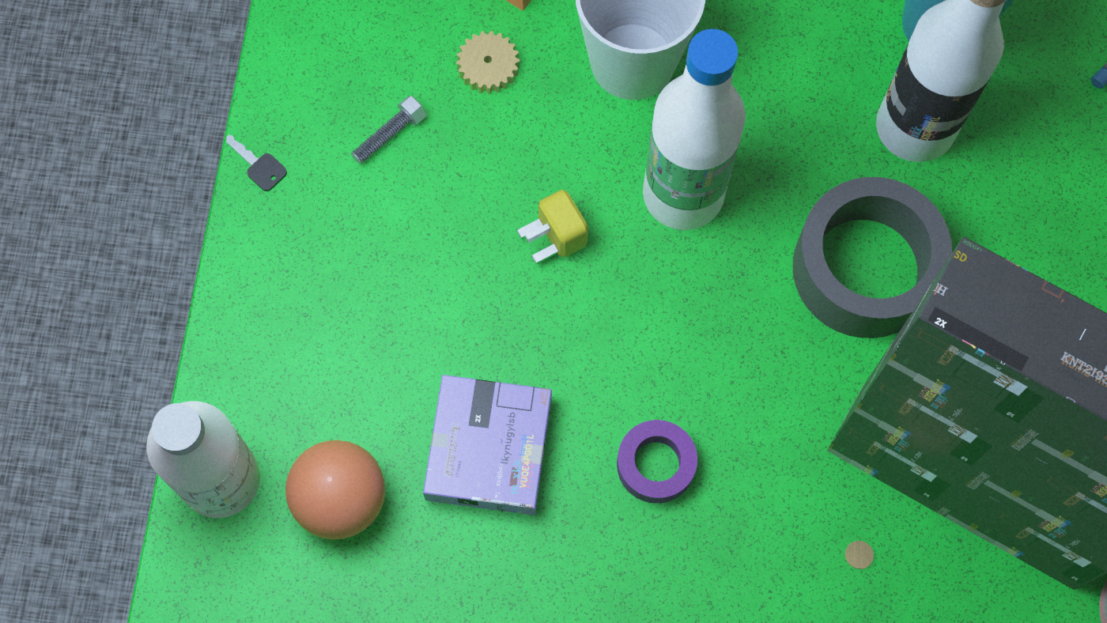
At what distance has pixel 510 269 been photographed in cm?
125.2

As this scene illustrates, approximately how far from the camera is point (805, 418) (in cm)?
122.0

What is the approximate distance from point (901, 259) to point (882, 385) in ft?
0.793

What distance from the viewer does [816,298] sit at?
1.215 meters

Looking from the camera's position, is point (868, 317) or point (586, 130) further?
point (586, 130)

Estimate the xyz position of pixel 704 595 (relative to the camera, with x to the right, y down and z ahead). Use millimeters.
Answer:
(103, 194, 1182)

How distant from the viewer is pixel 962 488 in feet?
3.687

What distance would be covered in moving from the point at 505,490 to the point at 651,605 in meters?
0.127

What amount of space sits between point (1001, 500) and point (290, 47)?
2.010ft

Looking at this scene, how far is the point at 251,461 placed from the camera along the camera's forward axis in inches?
45.97

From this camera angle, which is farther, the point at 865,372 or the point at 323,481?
the point at 865,372

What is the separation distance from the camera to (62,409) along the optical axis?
211.0cm

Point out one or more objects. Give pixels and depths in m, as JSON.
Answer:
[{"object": "bottle", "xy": [695, 136], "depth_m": 1.116}]

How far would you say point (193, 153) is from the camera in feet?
7.259

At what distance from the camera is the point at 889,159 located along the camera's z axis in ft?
4.199

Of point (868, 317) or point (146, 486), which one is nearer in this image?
point (868, 317)

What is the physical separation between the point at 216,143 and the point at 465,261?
1.046 metres

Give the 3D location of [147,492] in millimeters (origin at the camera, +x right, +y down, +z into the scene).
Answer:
(-487, 218, 2080)
